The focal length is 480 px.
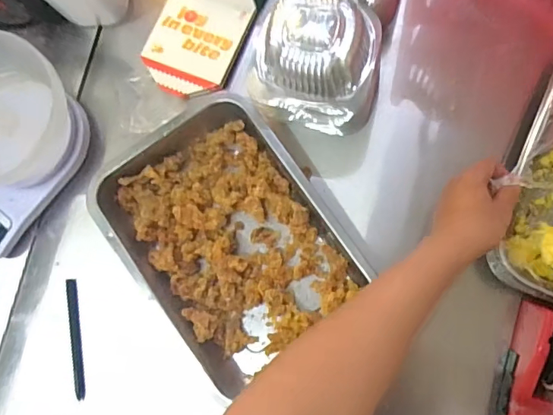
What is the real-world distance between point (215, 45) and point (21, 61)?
210 millimetres

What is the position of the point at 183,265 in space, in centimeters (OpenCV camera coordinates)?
(-10.2, 6.7, 57.0)

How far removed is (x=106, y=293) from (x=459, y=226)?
17.80 inches

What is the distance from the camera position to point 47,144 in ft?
1.971

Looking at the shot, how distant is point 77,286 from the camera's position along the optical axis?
0.618 metres

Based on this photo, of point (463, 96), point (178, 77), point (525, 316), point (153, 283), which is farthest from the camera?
point (463, 96)

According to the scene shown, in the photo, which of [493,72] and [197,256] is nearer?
[197,256]

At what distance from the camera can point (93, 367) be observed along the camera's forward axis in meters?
0.604

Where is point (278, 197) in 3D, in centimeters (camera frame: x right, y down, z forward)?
(0.4, -1.1, 55.8)

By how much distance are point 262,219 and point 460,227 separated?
0.813ft

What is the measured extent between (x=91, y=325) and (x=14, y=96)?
0.917 ft

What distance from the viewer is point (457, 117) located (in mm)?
702

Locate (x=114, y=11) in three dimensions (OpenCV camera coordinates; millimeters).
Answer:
(-194, -241, 650)

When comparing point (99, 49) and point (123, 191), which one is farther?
point (99, 49)

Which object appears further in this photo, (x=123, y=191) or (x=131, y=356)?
(x=131, y=356)

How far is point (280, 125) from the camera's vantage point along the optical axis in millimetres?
581

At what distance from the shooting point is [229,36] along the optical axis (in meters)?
0.608

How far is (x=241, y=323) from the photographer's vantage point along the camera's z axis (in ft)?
1.823

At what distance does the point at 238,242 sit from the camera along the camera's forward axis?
22.88 inches

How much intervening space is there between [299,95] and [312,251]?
0.571ft

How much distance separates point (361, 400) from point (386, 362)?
0.032m

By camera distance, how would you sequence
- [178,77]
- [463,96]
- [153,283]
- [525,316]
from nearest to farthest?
[525,316] < [153,283] < [178,77] < [463,96]

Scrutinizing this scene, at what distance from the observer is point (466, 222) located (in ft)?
1.298
